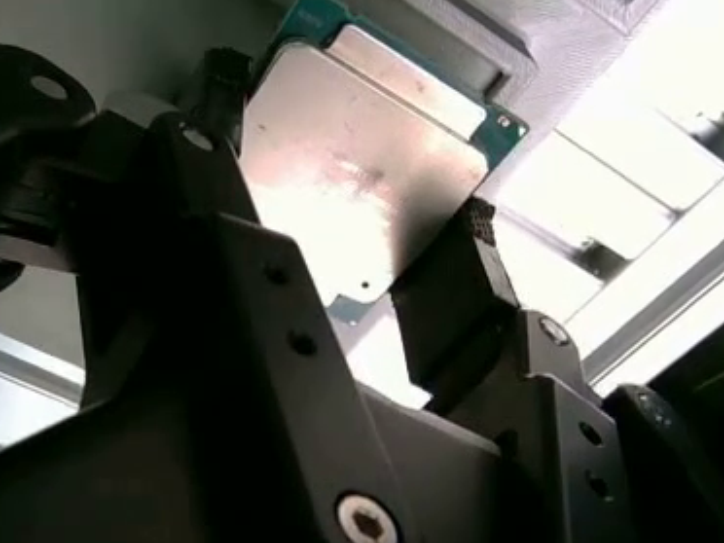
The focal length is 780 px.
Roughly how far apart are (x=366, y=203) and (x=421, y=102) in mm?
21

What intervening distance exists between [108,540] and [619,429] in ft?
0.291

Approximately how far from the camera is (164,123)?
114 mm

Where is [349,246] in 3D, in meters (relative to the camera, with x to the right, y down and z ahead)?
(-0.003, -0.005, 0.154)

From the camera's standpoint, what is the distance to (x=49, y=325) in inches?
7.90

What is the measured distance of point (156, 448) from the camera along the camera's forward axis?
0.073m

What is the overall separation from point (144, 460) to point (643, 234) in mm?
163

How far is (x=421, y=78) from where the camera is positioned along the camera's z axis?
14.3 cm

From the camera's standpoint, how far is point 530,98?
171mm

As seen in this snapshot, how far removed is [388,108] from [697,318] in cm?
12.2

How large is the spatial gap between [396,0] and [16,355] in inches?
5.69

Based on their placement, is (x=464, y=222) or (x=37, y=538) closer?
(x=37, y=538)

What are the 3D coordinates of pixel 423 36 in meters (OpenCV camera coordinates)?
(0.011, -0.044, 0.152)

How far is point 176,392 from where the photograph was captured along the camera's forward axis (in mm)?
81

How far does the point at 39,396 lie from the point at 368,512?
0.183 metres

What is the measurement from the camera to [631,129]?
18.7 cm

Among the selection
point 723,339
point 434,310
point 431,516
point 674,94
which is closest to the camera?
point 431,516

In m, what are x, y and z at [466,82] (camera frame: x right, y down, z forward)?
(0.020, -0.036, 0.157)

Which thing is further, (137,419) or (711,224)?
(711,224)

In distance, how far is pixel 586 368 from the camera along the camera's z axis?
23.0cm

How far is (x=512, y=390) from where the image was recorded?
0.118 meters

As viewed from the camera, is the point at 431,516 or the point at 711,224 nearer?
the point at 431,516

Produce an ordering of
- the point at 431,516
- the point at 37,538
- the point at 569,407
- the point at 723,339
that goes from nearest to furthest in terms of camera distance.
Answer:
the point at 37,538, the point at 431,516, the point at 569,407, the point at 723,339
